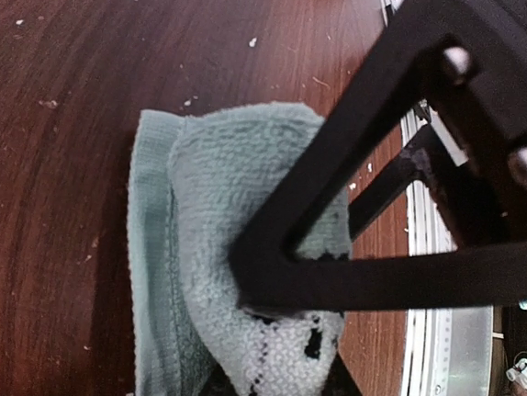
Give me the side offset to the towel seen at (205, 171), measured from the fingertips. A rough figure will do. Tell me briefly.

It's 18 mm left.

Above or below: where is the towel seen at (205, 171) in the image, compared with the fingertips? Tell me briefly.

The towel seen at (205, 171) appears above the fingertips in the image.

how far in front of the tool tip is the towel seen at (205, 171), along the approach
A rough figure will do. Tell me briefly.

Around 6 mm forward.

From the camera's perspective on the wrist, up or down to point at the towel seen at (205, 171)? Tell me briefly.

I'd say up.

